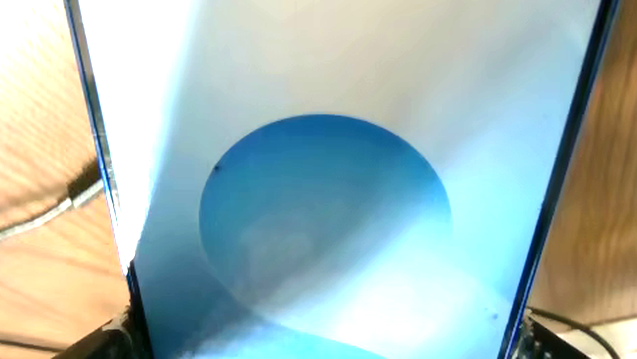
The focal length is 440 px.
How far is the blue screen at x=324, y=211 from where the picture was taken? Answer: around 7.7 cm
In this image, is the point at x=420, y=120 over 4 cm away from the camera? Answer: yes
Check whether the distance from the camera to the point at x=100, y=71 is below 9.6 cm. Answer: yes
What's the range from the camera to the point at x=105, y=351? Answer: around 8.2 cm
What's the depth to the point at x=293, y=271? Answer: around 8.2 cm
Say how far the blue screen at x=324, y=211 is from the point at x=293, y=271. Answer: around 1.4 cm
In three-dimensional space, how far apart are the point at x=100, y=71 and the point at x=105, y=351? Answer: around 5.1 cm
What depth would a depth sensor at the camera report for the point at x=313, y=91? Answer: around 6.8 cm
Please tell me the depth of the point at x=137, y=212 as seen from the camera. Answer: around 7.8 cm
